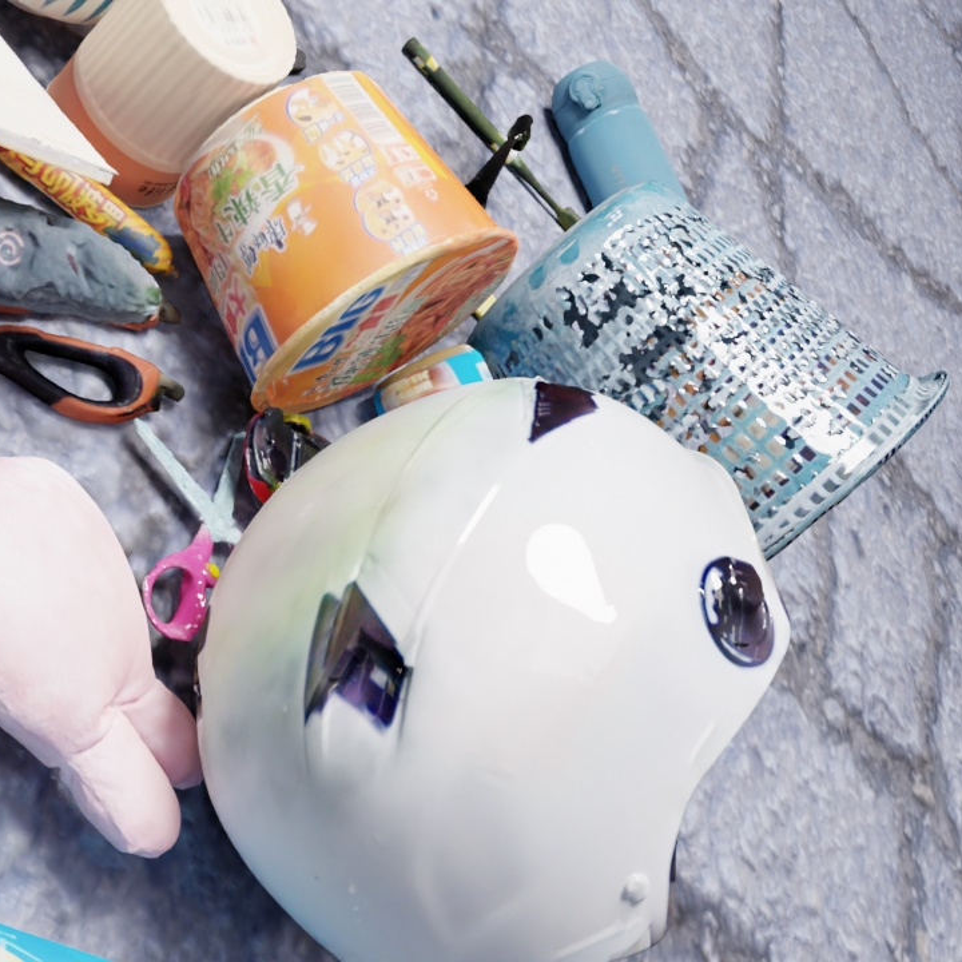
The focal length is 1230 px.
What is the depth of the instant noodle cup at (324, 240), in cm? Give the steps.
Edges: (254, 409), (498, 224)
Real span across the view ≈ 15.1 cm
Span in the image = √((498 − 254)² + (409 − 224)²) = 306 px
Depth = focal length × real span ÷ span in the image = 1230 × 15.1 ÷ 306 = 60.7 cm
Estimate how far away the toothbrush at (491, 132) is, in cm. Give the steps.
Edges: (409, 38), (573, 224)
Real span across the view ≈ 17.4 cm
Span in the image = √((573 − 409)² + (224 − 38)²) = 248 px
Depth = focal length × real span ÷ span in the image = 1230 × 17.4 ÷ 248 = 86.3 cm
